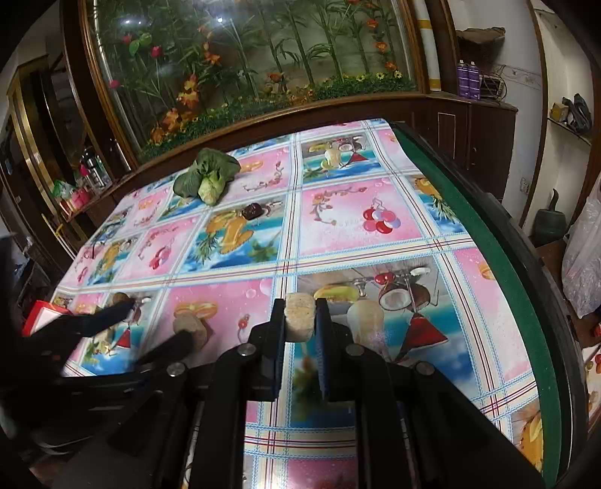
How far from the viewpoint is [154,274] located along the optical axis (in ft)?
0.855

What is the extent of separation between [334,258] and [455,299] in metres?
0.113

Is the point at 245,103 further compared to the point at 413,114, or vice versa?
the point at 245,103

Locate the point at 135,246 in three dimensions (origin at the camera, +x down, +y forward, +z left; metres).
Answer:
(-0.002, 0.339, 0.290)

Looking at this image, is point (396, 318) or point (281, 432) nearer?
point (281, 432)

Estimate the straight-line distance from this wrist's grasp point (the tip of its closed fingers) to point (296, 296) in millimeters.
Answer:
17

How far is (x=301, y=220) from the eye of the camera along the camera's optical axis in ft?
0.862

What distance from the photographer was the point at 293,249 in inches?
9.09

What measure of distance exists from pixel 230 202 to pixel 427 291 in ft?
0.970

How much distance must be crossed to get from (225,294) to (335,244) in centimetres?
11.5

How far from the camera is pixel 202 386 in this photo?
0.208ft

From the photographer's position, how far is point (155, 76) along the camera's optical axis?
85.9cm

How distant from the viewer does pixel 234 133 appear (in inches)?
41.49

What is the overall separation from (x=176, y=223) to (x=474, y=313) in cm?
40.9

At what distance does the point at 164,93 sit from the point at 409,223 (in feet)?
4.701

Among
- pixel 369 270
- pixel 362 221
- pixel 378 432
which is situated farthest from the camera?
pixel 362 221

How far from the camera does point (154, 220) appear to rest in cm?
39.1

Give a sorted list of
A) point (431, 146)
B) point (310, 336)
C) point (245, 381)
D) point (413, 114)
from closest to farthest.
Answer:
1. point (245, 381)
2. point (310, 336)
3. point (431, 146)
4. point (413, 114)

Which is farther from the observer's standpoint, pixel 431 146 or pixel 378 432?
pixel 431 146

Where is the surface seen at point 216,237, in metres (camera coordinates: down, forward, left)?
(-0.014, 0.283, 0.104)

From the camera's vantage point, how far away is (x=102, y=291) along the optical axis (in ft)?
0.879

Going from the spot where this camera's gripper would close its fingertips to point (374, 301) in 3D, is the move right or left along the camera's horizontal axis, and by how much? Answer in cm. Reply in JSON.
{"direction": "right", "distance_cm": 5.7}

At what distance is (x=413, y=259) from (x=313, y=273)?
3.50 inches

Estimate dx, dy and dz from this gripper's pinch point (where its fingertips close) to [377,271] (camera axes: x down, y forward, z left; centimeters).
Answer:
(-1.7, 5.6, -6.5)

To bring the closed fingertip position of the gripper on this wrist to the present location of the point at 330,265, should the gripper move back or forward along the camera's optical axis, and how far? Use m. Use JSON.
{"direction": "forward", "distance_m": 0.074}

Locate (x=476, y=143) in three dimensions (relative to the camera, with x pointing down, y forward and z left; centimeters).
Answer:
(-53.8, 84.0, -92.4)

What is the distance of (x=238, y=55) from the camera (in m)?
0.850
